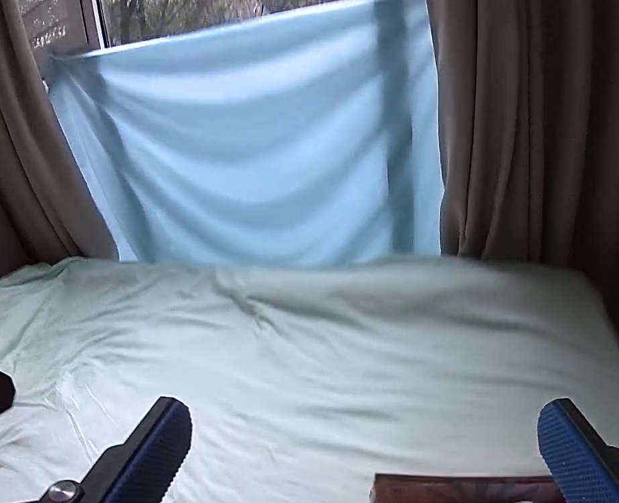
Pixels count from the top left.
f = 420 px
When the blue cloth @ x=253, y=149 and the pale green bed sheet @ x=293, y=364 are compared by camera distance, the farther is the blue cloth.
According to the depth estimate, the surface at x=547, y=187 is 30.5 inches from the camera.
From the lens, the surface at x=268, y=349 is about 31.0 inches away.
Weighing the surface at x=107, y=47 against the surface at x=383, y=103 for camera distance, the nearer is the surface at x=383, y=103.
